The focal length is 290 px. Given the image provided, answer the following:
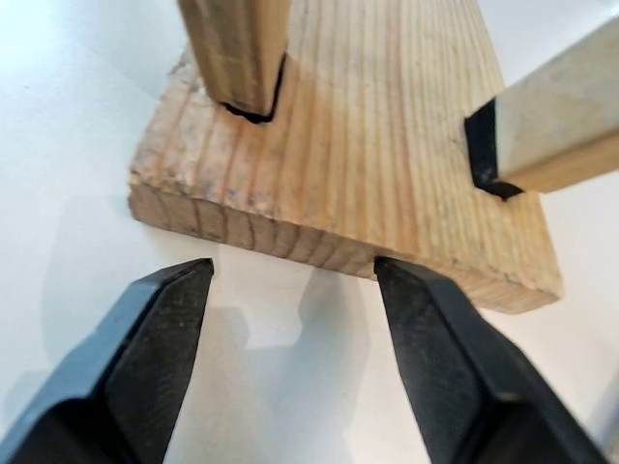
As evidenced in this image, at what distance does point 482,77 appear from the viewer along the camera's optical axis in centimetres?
15.8

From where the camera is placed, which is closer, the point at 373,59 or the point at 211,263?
the point at 211,263

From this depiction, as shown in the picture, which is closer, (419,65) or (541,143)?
(541,143)

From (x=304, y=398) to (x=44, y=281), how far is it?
3.56 inches

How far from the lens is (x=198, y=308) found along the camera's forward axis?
8.5cm

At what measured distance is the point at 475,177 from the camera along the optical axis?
12.4 centimetres

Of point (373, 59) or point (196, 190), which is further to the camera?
point (373, 59)

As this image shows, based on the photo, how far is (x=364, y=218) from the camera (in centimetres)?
9.8

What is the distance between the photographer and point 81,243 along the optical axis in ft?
0.315

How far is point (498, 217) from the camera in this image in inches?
4.76

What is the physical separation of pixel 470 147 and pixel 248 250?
107mm

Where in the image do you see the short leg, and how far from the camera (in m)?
(237, 49), 0.076 m

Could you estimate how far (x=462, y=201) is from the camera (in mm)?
118

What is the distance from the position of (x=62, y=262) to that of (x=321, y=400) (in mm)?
96

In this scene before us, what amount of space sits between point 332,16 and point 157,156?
0.108m

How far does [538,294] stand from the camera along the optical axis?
11.8 cm

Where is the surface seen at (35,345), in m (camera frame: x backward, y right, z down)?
(-0.083, -0.077, 0.028)

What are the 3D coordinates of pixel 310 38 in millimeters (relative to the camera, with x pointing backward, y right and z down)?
(-124, 3, -88)
